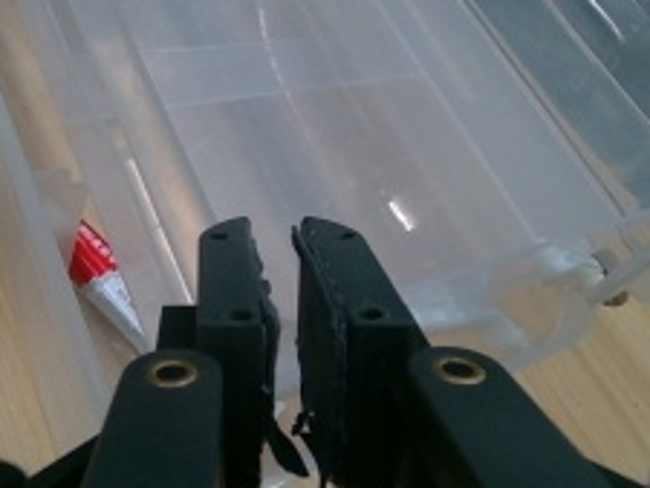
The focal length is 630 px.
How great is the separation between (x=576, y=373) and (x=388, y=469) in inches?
12.16

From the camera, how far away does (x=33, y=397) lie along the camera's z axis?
8.95 inches

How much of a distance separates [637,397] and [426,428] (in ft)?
1.144

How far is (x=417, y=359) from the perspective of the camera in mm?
77

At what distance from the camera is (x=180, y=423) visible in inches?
2.46

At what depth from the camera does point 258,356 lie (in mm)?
80

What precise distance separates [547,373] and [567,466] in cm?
31.0

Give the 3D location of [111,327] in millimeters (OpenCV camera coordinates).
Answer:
(-88, 35, 251)

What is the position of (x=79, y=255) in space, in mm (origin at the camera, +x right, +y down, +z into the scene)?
(-100, 5, 245)

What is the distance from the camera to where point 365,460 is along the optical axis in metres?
0.083

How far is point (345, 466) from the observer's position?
0.272 feet

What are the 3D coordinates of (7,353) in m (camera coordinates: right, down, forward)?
(-0.124, 0.043, 0.230)

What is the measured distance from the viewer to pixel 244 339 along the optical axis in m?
0.079

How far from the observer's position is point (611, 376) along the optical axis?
374mm

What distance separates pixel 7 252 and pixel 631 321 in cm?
35.2

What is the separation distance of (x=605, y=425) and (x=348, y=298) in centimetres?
31.3

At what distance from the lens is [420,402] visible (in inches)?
2.80
